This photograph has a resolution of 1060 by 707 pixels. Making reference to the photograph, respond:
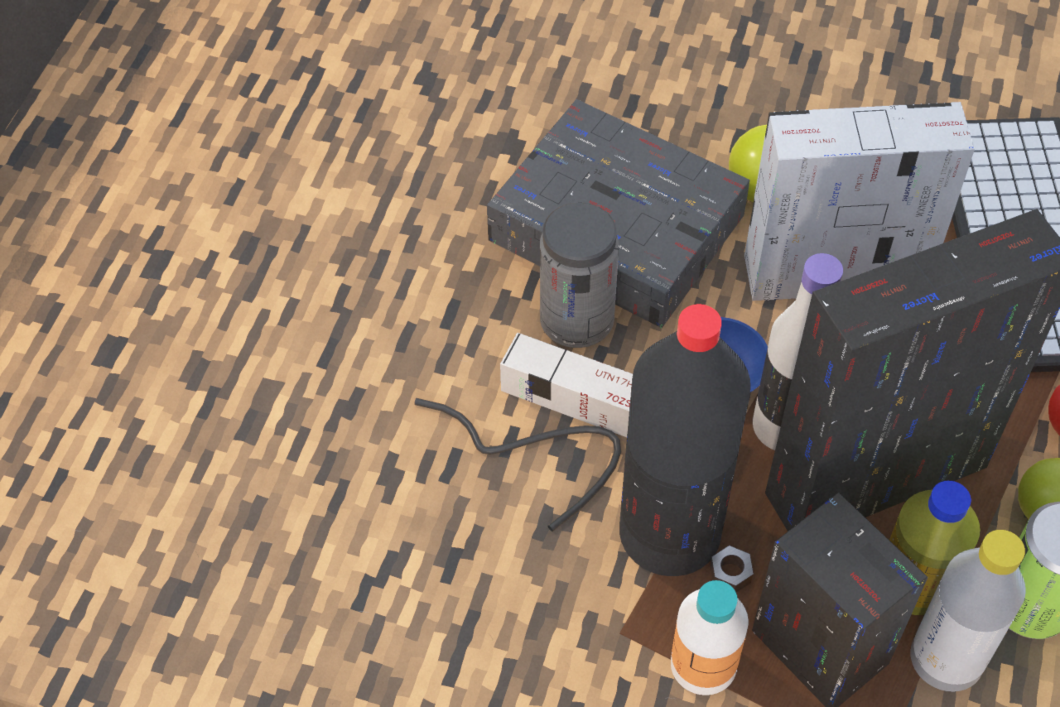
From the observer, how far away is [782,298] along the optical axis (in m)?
1.520

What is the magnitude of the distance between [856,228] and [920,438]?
0.227 metres

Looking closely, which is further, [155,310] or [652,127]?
[652,127]

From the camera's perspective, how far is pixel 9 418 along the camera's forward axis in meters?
1.453

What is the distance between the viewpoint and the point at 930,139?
1364 mm

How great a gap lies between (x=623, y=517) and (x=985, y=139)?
0.584 m

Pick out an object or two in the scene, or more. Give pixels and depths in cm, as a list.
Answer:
- bottle [936,533]: 124.8 cm

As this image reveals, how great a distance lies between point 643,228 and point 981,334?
396mm

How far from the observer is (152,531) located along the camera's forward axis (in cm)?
138.8

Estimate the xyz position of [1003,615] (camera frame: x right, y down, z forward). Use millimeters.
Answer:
(350, 194, 1187)

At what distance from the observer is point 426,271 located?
5.069 ft

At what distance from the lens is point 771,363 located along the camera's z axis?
1.343 m

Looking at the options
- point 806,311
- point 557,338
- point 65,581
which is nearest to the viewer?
point 806,311

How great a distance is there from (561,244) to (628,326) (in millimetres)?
152

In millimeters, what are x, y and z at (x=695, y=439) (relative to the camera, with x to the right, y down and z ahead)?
(121, 63, 1174)

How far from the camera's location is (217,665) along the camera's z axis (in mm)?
1318

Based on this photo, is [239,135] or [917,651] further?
[239,135]

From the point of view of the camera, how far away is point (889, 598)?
1171 mm
